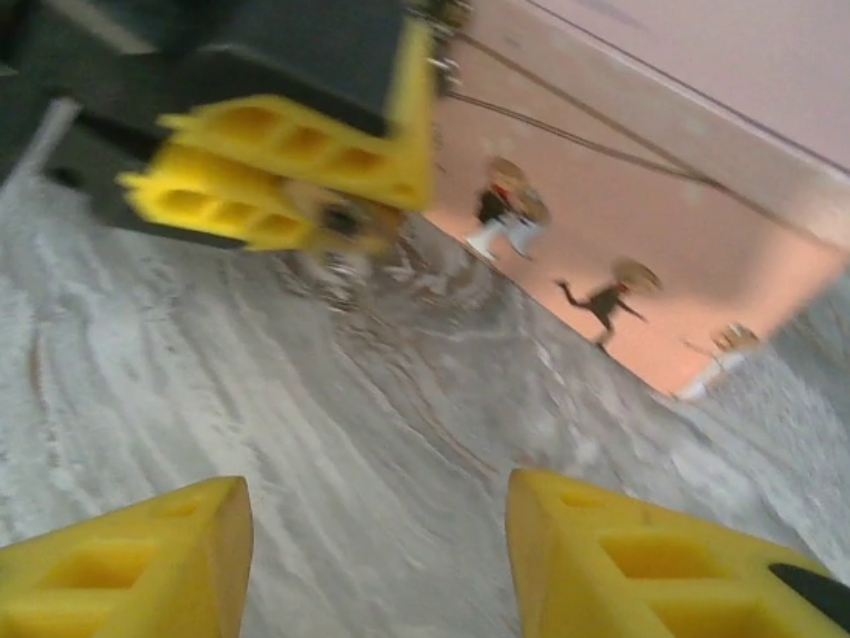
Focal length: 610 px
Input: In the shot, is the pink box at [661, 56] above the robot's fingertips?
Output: yes
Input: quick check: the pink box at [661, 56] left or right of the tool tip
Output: right
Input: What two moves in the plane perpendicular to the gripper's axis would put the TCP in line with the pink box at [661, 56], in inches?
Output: 3 right, 2 up
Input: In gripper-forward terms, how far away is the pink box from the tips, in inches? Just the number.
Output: 3
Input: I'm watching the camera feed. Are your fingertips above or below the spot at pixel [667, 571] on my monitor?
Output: above
